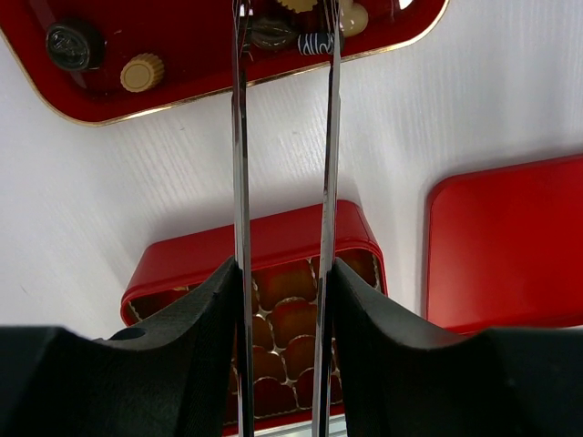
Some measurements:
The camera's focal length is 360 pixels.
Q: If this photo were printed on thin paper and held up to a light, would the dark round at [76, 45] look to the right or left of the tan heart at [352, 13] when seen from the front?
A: Left.
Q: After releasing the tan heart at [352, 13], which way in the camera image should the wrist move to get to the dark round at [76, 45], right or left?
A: Left.
